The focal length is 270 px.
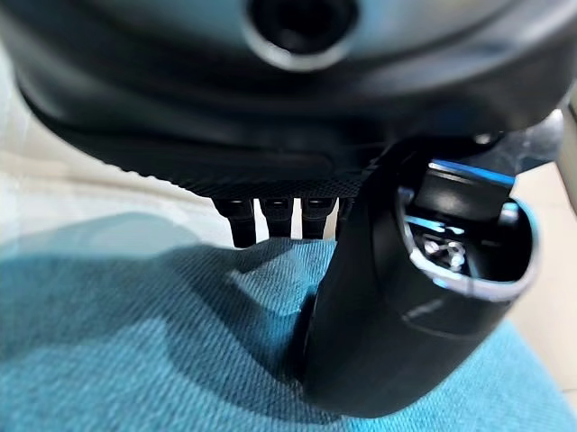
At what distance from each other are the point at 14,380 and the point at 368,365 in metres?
0.093

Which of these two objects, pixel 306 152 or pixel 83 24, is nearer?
pixel 83 24

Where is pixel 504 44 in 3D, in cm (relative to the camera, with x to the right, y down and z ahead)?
(3.1, -2.7, 4.1)

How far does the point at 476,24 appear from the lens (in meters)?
0.039

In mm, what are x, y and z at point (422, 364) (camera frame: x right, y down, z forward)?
(28, 31, 63)

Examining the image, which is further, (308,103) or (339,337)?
(339,337)

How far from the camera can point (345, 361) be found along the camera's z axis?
71 mm

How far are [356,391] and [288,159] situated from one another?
6.3 cm

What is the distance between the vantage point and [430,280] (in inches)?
2.00

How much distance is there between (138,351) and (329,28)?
10.0 centimetres

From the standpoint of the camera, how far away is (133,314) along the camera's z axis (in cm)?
9.3

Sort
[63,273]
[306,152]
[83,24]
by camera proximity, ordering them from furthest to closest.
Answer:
[63,273]
[306,152]
[83,24]

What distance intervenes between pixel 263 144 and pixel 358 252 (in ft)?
0.104

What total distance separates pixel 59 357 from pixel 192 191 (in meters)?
0.061

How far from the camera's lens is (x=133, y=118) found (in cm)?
5.5

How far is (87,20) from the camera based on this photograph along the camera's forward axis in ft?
0.128

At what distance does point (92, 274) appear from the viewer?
0.098 meters

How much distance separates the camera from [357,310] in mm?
64

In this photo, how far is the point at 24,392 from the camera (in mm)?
69

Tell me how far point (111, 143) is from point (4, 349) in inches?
2.64

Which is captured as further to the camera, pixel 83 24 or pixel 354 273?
pixel 354 273

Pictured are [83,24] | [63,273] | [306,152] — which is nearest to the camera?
[83,24]

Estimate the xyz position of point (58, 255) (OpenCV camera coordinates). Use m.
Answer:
(-0.089, 0.010, 0.100)
